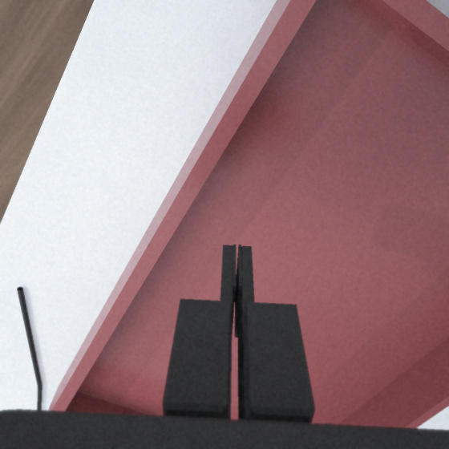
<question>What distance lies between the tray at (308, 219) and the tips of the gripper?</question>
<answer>0.074 meters</answer>
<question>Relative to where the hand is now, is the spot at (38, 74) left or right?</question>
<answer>left</answer>
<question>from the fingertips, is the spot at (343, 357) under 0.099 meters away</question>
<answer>no</answer>
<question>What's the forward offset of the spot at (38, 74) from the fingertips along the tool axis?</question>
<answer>0.063 meters</answer>
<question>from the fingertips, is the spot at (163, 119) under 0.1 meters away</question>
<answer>yes</answer>
